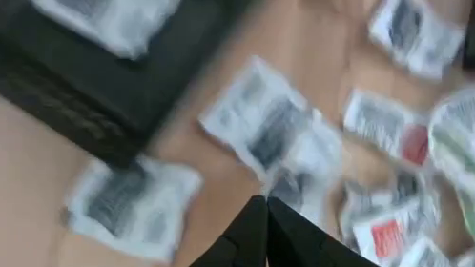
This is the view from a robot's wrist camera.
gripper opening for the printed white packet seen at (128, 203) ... 5.3 cm
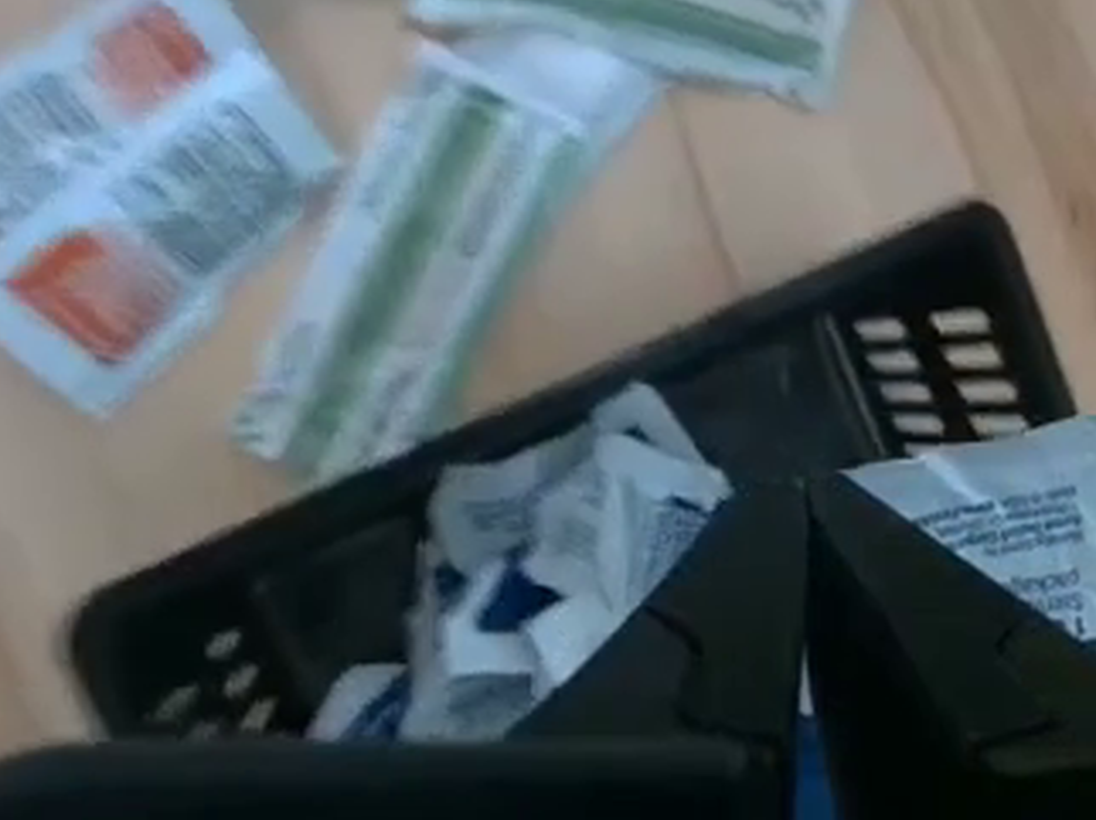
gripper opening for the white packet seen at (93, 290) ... 3.2 cm
